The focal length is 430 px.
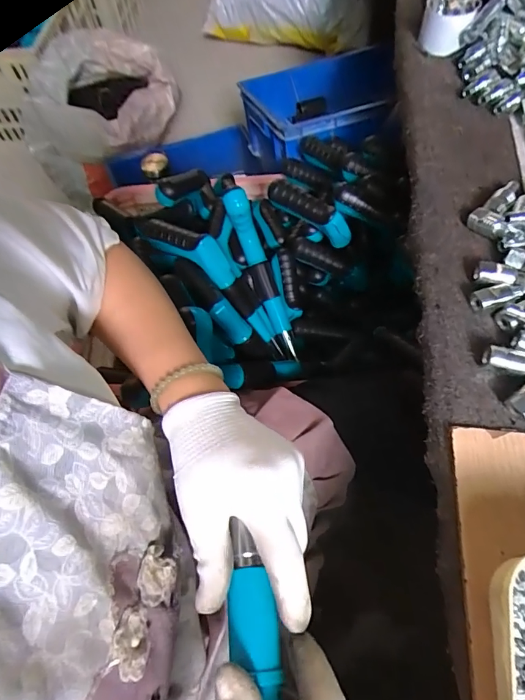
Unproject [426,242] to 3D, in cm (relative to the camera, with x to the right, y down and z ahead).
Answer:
(16.9, -11.1, 44.4)

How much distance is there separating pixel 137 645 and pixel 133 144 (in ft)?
4.015

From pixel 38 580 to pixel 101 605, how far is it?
38mm

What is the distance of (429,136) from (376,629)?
2.551 feet

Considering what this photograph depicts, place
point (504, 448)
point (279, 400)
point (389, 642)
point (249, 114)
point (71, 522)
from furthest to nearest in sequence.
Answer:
point (249, 114) > point (389, 642) > point (279, 400) > point (504, 448) > point (71, 522)

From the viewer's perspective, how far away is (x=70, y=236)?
0.329 meters

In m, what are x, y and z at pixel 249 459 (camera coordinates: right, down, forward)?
(-0.008, 0.065, 0.256)

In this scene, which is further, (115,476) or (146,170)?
(146,170)

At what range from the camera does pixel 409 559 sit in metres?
0.724

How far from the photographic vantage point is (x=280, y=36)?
1715 mm

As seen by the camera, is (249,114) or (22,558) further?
(249,114)

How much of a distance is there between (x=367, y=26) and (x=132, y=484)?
5.201 ft

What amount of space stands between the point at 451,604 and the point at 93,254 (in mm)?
370

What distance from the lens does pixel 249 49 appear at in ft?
5.959

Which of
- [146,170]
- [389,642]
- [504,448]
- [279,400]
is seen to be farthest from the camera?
[146,170]

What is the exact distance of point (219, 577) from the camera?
254mm

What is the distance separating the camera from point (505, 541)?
30.0cm

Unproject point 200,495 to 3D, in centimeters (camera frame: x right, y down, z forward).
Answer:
(-3.8, 8.9, 26.5)

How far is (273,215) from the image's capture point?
2.645 ft

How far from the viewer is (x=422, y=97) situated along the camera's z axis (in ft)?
1.804

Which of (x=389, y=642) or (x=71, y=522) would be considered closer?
(x=71, y=522)

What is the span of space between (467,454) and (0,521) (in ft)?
1.020

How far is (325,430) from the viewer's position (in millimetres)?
509
